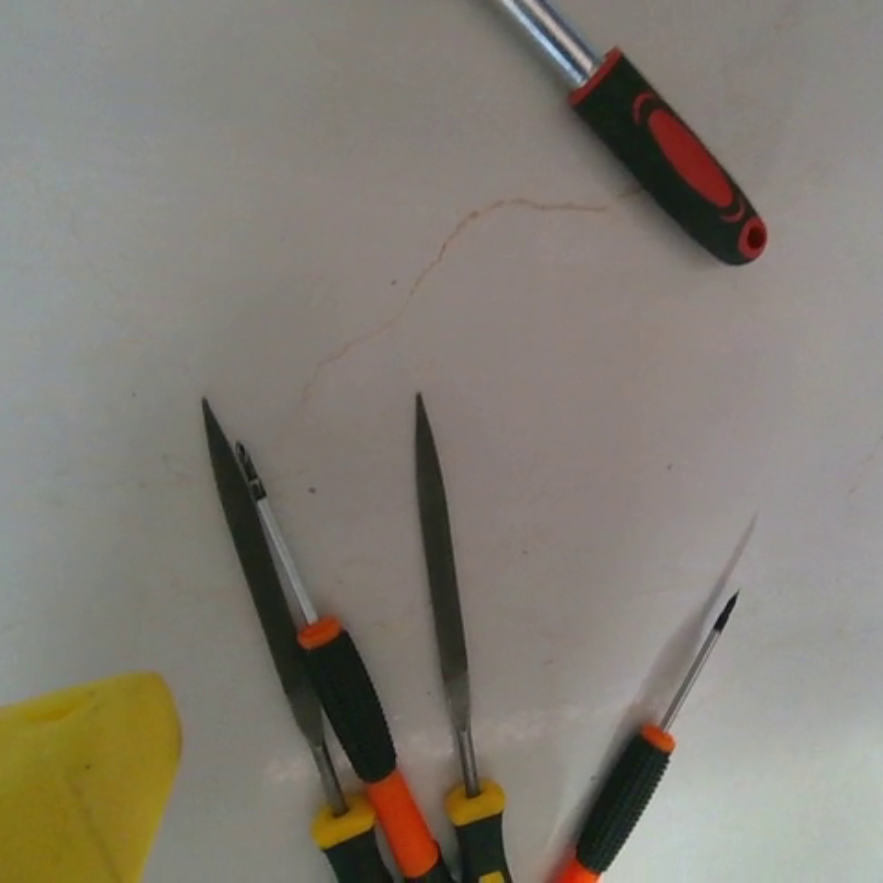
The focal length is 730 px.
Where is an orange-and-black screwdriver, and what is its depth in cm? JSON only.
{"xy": [335, 666], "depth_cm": 18.4}
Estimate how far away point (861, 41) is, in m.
0.215
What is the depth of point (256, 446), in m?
0.178
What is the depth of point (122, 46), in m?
0.156
